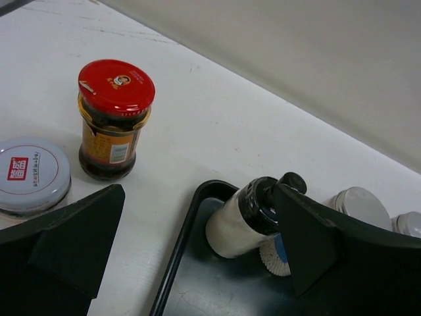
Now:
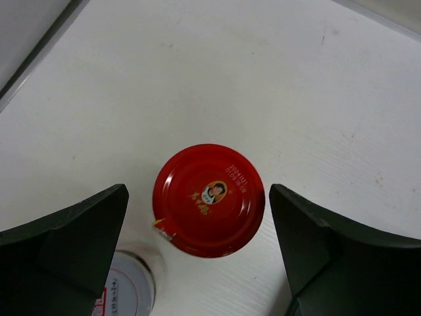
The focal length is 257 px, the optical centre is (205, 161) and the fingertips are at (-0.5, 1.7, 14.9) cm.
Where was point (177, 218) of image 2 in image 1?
[97, 86]
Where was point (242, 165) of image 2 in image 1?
[140, 72]
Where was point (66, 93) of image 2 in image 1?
out of view
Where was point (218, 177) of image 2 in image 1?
[125, 73]
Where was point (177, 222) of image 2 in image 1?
[97, 88]
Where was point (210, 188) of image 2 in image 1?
[120, 77]
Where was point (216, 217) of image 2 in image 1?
[123, 91]
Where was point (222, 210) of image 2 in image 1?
[126, 89]
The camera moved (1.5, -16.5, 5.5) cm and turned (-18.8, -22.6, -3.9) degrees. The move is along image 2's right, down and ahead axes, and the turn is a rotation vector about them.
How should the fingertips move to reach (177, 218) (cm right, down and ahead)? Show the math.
Match in image 1: (97, 86)
Lens distortion: small
Corrected for the turn = (97, 86) rotated by (18.8, 22.6, 3.9) degrees = (205, -13)
Disparity in y = -13 − 218 = -231 px
Pixels from centre = -13 − 161 = -174 px
Depth = (focal length × move down − pixels from centre × move ahead) / disparity = (257 × (-16.5) − (-174) × 5.5) / (-231) = (-4240.5 − (-957)) / (-231) = -3283.5 / (-231) = 14.2 cm
Right of the camera = (x − centre x) × depth / focal length = (177 − 205) × 14.2 / 257 = -1.5 cm
Down from the camera = (y − centre y) × depth / focal length = (218 − 161) × 14.2 / 257 = 3.1 cm
Offset = (right, down, depth) − fingertips = (-1.5, 3.1, 14.2) − (-0.5, 1.7, 14.9) = (-1.0, 1.4, -0.7) cm
Would closing now pinch that exact spot? yes
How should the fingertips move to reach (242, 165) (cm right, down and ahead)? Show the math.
Match in image 1: (140, 72)
Lens distortion: small
Corrected for the turn = (140, 72) rotated by (18.8, 22.6, 3.9) degrees = (252, -38)
Disparity in y = -38 − 165 = -203 px
Pixels from centre = -38 − 161 = -199 px
Depth = (focal length × move down − pixels from centre × move ahead) / disparity = (257 × (-16.5) − (-199) × 5.5) / (-203) = (-4240.5 − (-1094.5)) / (-203) = -3146 / (-203) = 15.5 cm
Right of the camera = (x − centre x) × depth / focal length = (242 − 205) × 15.5 / 257 = 2.2 cm
Down from the camera = (y − centre y) × depth / focal length = (165 − 161) × 15.5 / 257 = 0.2 cm
Offset = (right, down, depth) − fingertips = (2.2, 0.2, 15.5) − (-0.5, 1.7, 14.9) = (2.7, -1.5, 0.6) cm
Would closing now pinch that exact spot? maybe
